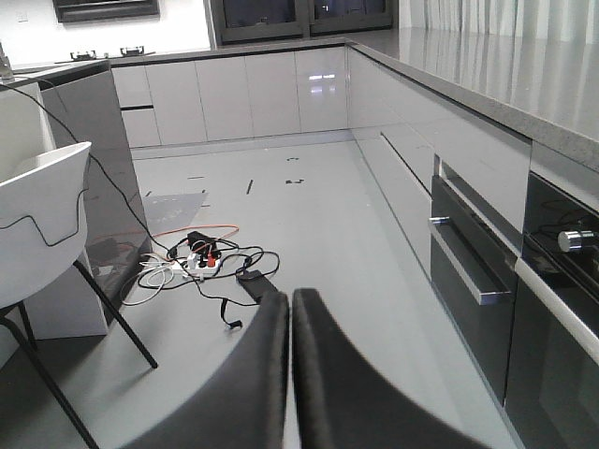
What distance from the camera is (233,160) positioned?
3643mm

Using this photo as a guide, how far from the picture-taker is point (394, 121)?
6.470ft

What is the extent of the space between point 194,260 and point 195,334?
1.642ft

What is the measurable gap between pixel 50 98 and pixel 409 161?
126.8cm

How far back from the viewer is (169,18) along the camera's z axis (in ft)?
13.12

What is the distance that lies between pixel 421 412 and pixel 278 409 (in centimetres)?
2.1

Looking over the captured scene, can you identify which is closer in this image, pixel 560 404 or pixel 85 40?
pixel 560 404

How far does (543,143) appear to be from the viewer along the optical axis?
2.468 feet

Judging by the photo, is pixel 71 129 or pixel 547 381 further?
pixel 71 129

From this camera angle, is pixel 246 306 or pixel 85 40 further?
pixel 85 40

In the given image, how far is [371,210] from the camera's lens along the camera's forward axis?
2.52 m

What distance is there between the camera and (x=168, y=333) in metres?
1.68

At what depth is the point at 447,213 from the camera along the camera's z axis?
1359 mm

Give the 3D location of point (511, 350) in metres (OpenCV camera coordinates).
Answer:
(0.484, 0.315, 1.010)

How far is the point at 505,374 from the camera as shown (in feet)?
3.50

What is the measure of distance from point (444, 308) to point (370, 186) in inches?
50.47

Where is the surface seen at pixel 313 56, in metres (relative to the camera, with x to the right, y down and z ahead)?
(0.193, -1.139, 3.552)
